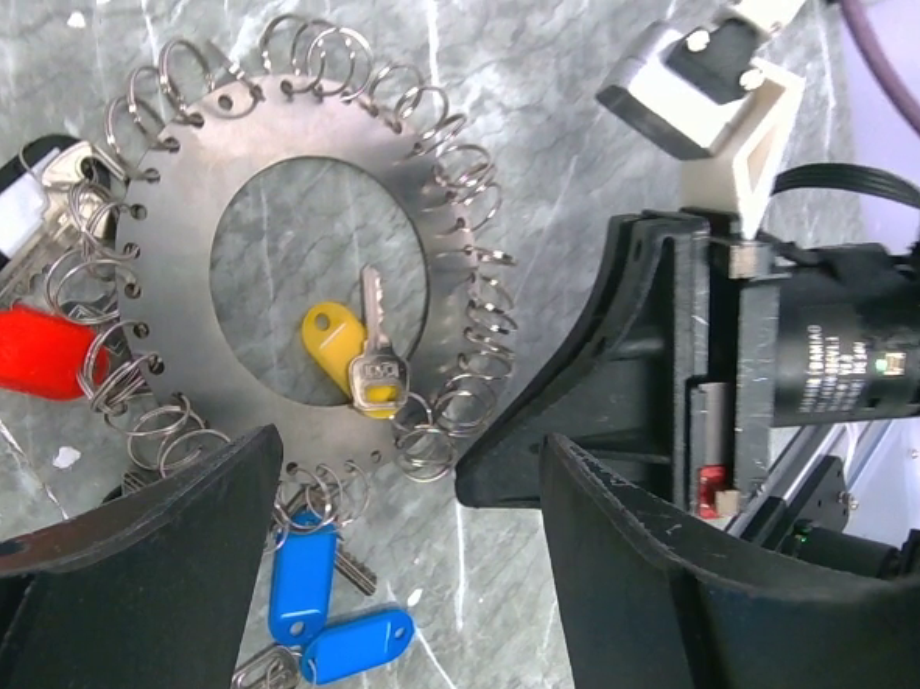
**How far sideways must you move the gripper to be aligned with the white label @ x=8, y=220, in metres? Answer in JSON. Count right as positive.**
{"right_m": -0.105}

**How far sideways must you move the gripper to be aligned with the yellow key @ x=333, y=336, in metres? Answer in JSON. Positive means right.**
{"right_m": -0.029}

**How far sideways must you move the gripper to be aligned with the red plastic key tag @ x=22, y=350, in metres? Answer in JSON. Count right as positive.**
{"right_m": -0.101}

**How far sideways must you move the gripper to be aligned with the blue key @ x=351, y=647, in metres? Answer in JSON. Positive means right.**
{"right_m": -0.024}

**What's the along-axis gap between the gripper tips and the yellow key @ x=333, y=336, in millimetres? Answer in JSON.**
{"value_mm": 65}

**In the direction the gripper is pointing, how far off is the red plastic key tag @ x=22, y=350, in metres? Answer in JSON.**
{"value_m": 0.022}

